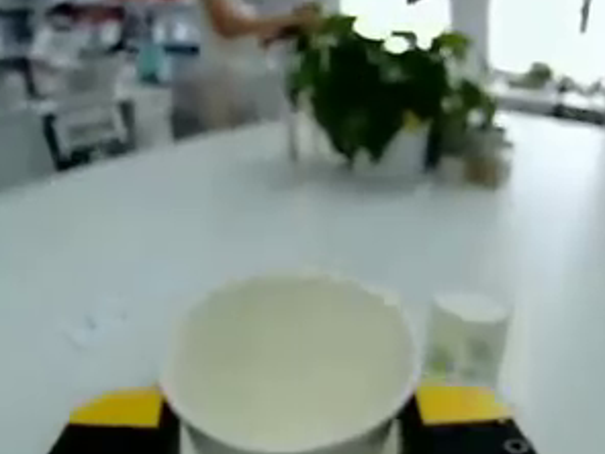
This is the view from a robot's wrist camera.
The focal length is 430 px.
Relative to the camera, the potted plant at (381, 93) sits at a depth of 72.2 cm.
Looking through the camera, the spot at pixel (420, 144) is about 83.1 cm away.
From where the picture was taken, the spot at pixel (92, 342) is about 37.1 cm away.
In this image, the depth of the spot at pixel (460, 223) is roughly 63.9 cm.
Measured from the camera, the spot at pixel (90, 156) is 285.3 cm away.
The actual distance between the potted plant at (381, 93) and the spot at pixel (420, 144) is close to 16.0 cm.
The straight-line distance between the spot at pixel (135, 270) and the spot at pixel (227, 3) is 142.1 cm.
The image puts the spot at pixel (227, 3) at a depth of 156.4 cm.
